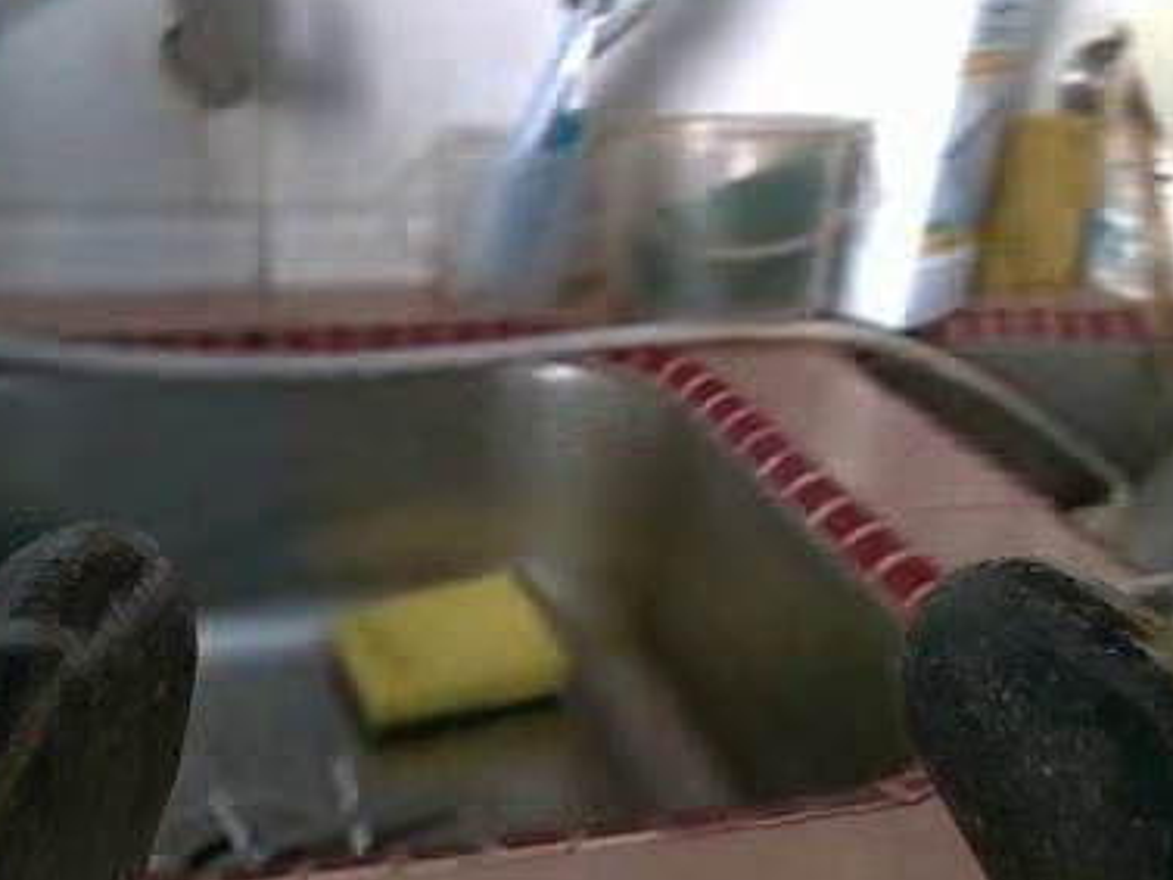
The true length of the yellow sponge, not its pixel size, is 97 mm.
